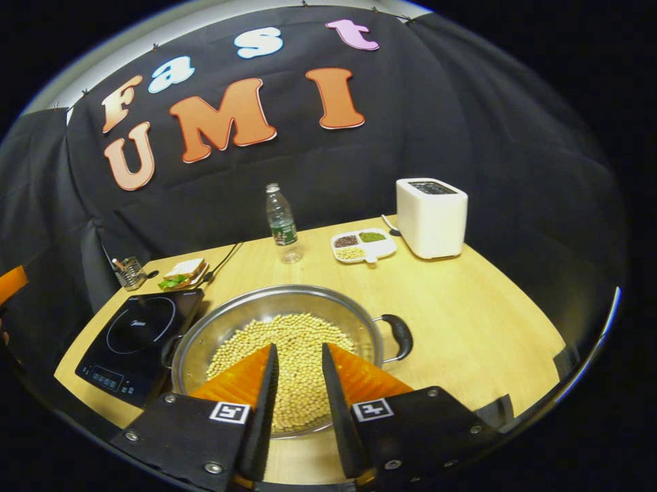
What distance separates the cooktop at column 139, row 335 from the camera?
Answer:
About 0.26 meters
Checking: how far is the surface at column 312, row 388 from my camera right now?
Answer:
About 0.21 meters
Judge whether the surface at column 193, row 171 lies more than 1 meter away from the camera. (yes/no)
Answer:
No
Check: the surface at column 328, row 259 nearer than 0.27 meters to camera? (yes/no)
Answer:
No
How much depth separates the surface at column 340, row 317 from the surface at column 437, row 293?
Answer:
About 0.07 meters
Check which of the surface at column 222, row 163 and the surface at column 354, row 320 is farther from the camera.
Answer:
The surface at column 222, row 163
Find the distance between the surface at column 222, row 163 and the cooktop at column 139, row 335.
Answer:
About 0.64 meters
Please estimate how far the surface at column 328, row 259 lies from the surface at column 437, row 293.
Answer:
About 0.28 meters
